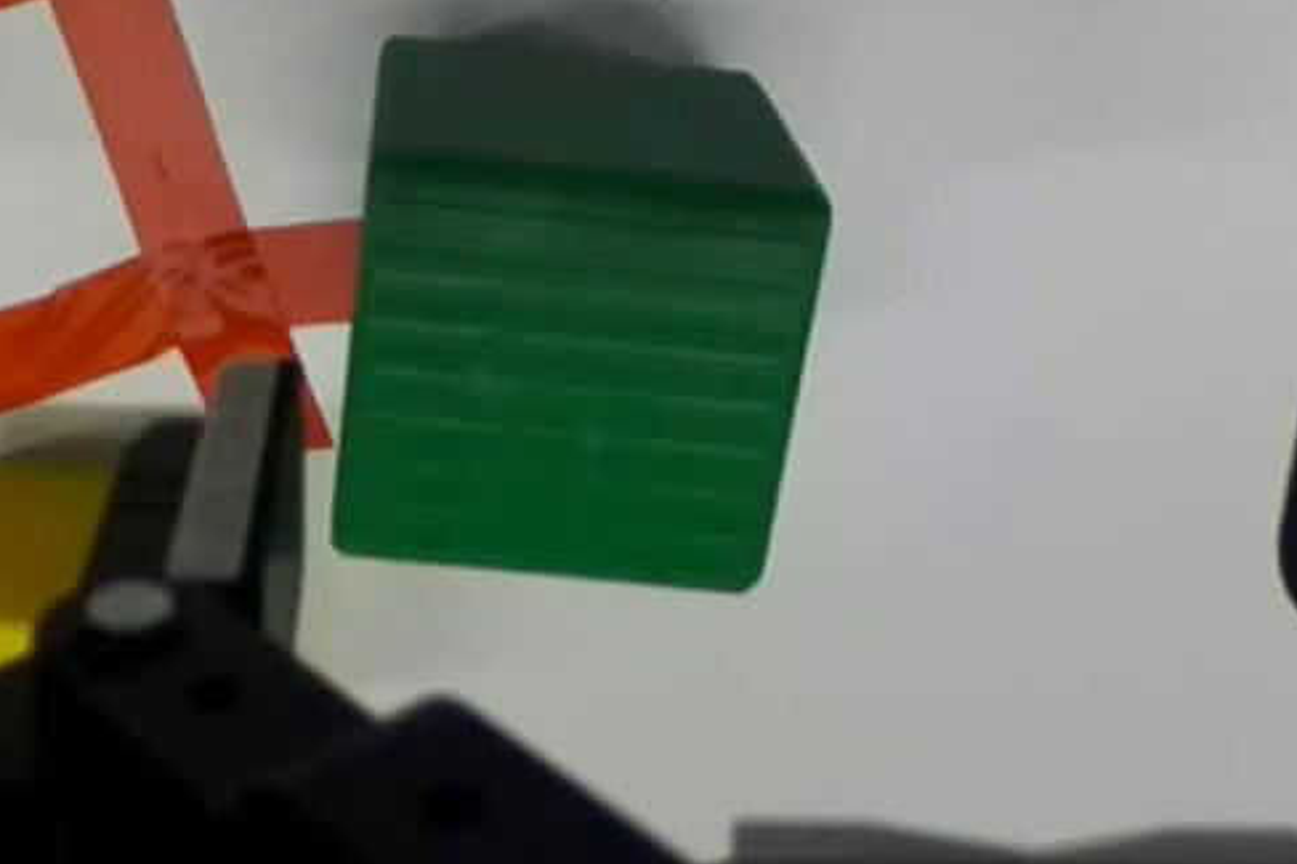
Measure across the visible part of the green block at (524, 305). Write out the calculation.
True size: about 4.9 cm
Opposite edges: (356, 288), (805, 335)
Apparent size = sqrt((805 - 356)^2 + (335 - 288)^2) = 451 px
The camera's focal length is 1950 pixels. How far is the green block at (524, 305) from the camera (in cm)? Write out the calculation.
Distance = focal length * true size / apparent size = 1950 * 4.9 / 451 = 21.2 cm
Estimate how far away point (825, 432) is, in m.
0.32
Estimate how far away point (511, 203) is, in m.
0.21
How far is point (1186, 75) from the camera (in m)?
0.30
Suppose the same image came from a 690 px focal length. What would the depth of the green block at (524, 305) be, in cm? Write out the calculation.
Distance = focal length * true size / apparent size = 690 * 4.9 / 451 = 7.5 cm
